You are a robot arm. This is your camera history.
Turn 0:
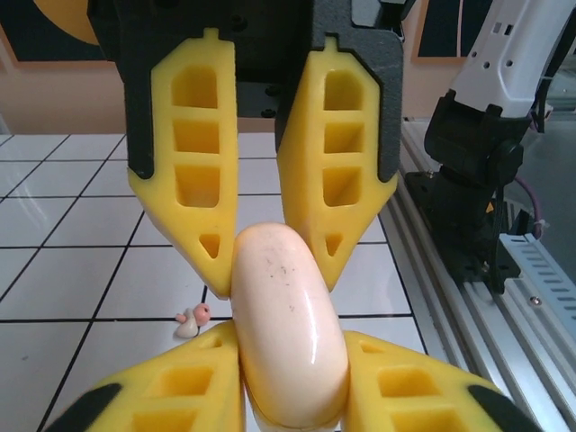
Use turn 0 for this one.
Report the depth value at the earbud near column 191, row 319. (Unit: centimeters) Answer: ~32.7 cm.
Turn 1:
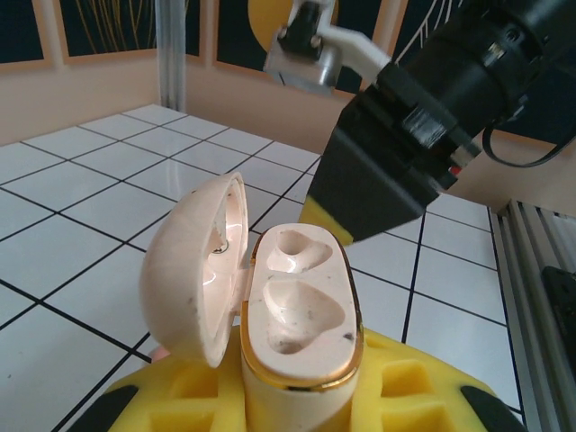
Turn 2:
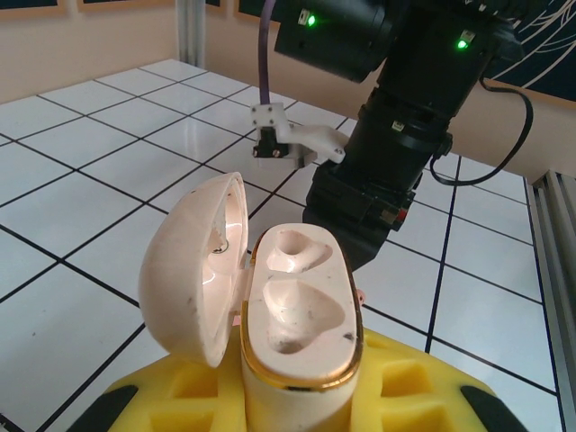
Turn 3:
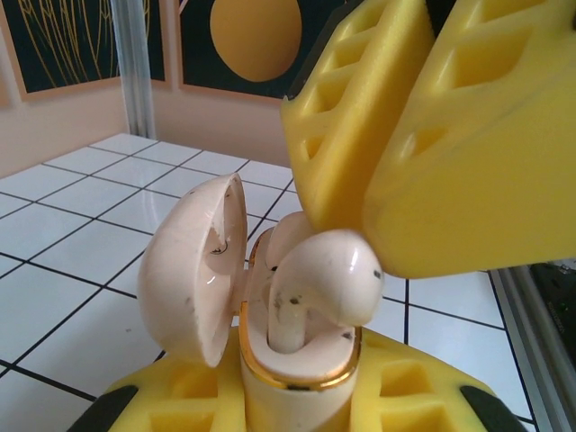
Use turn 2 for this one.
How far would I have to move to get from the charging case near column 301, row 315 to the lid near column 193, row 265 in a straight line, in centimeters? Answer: ~2.8 cm.
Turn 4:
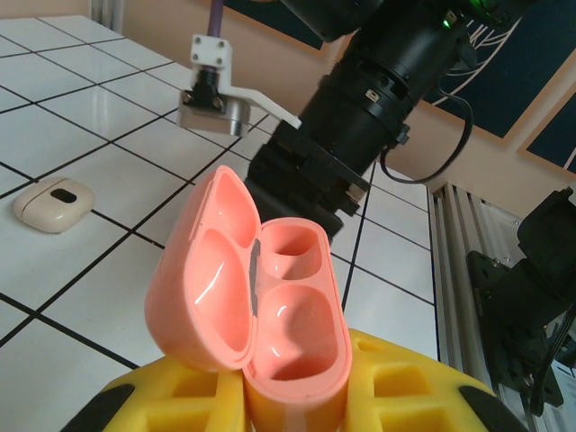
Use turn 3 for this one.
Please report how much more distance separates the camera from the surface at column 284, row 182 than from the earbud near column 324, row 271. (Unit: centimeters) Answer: ~56.4 cm.
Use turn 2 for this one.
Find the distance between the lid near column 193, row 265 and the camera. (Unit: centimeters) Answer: ~5.4 cm.
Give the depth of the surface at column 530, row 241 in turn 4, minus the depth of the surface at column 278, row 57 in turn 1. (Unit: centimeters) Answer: 15.7 cm.
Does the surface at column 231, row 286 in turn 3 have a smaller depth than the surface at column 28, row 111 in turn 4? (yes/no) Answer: Yes.
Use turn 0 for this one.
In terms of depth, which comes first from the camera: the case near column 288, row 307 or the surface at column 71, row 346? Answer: The case near column 288, row 307.
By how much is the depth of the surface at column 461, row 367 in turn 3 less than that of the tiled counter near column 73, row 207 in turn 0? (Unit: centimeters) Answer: 15.0 cm.
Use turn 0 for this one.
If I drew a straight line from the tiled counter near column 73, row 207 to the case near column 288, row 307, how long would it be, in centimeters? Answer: ~48.3 cm.
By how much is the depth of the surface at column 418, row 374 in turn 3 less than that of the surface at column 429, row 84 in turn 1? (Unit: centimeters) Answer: 10.9 cm.
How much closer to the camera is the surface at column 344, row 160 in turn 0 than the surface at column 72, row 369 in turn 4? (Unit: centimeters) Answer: 12.1 cm.
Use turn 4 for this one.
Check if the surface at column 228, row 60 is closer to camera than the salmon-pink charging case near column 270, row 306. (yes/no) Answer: No.
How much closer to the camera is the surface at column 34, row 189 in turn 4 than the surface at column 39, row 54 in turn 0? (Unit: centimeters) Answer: 33.3 cm.
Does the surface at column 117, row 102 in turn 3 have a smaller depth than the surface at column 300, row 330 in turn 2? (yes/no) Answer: No.
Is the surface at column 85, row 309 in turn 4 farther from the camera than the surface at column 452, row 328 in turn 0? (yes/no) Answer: No.
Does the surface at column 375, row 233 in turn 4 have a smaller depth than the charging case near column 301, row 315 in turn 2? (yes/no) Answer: No.
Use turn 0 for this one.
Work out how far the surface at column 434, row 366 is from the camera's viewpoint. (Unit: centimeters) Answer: ~7.0 cm.
